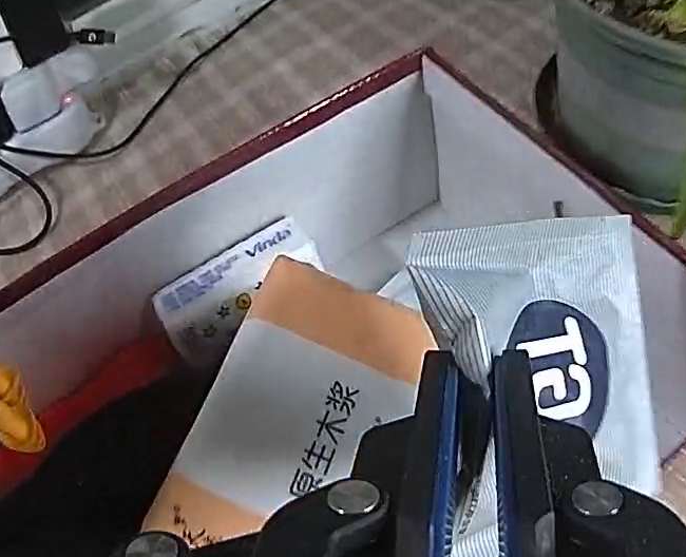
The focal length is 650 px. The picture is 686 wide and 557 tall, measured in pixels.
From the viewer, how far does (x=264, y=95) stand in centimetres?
42.5

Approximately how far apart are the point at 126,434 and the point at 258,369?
6.5 centimetres

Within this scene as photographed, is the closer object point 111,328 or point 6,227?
point 111,328

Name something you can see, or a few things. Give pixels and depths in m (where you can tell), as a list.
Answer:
- dark knit garment [72,524]: 0.202 m
- silver pouch [568,313]: 0.122 m
- orange-and-white tissue pack [304,377]: 0.197 m
- white tissue pack [230,276]: 0.275 m
- red-edged box [557,171]: 0.228 m
- potted spider plant [684,39]

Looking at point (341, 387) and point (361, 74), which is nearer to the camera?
point (341, 387)

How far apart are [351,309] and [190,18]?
0.375 meters

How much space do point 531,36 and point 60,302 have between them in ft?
1.144

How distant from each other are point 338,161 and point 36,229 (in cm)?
22.7

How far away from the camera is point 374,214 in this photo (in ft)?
1.068

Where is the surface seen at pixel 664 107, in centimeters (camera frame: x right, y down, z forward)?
(14.1, -7.5, 25.7)

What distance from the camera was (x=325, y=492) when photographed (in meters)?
0.087

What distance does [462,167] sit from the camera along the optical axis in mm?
296

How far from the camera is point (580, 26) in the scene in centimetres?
26.3

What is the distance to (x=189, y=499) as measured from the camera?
0.176 meters

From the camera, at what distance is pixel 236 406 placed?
0.626ft

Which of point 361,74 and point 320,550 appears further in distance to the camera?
point 361,74

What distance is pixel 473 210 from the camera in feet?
1.021

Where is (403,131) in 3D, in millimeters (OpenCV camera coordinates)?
(27, -67, 293)
